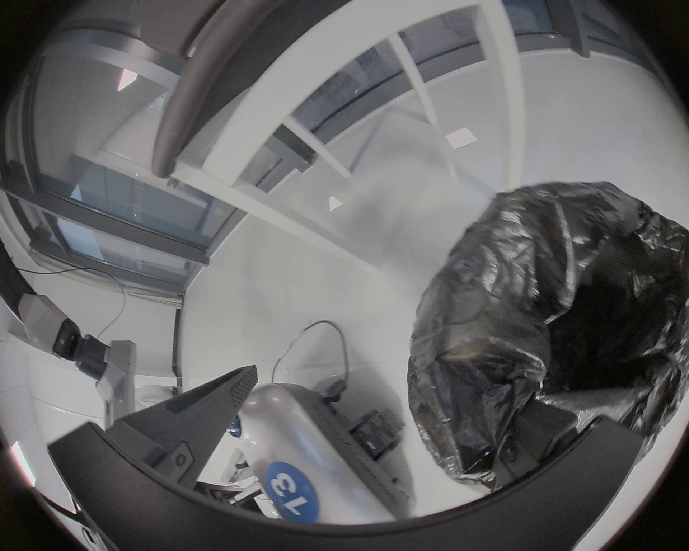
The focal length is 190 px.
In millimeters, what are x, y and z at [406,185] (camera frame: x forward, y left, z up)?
(439, -164, 234)

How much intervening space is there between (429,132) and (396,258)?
0.403m

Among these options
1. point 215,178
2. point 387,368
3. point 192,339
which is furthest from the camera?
point 192,339

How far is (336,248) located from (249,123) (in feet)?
0.741

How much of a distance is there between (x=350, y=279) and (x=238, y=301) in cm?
70.0

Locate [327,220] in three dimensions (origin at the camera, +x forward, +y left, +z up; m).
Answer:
(0.592, 0.051, 0.181)

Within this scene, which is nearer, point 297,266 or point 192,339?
point 297,266

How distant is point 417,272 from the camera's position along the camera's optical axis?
1.229 ft

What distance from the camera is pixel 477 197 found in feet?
1.041

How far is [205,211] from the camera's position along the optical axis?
1.112 metres

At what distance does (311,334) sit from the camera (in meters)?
0.527

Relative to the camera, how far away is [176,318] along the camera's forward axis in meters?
2.043

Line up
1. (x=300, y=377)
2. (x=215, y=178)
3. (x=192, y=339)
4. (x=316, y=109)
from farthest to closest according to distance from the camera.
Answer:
(x=192, y=339)
(x=316, y=109)
(x=300, y=377)
(x=215, y=178)

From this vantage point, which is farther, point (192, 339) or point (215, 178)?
point (192, 339)

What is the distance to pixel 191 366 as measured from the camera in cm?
135.1

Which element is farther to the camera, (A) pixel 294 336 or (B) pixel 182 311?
(B) pixel 182 311

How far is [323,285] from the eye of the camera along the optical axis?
541mm

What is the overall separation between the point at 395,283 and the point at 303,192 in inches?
22.61

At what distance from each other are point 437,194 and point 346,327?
1.272ft

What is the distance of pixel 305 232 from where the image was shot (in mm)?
273

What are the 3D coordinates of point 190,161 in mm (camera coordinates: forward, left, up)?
(136, 157, 118)

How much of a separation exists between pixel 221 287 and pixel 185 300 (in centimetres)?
161.5

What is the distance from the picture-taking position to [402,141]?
0.481 metres
